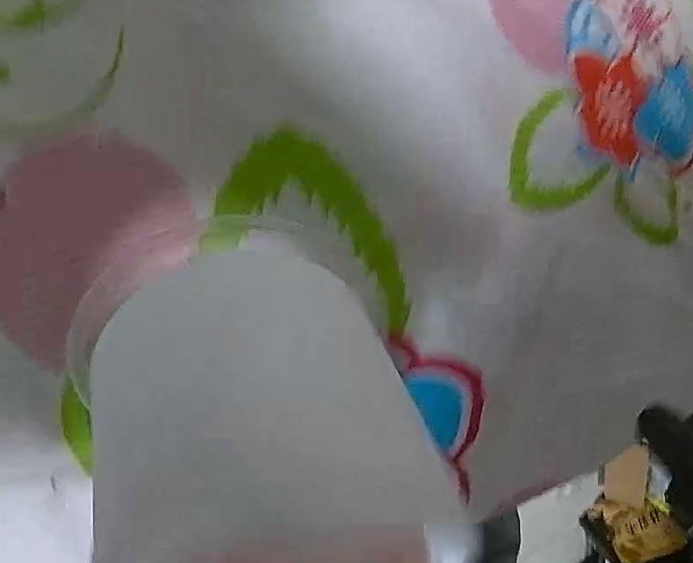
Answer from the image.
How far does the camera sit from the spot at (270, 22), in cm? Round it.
12cm
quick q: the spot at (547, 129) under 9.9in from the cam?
Yes
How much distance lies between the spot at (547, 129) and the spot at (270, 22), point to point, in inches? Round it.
3in
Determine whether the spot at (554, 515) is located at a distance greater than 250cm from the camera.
No
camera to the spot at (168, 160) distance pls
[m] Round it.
0.12m
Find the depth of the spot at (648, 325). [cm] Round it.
18cm
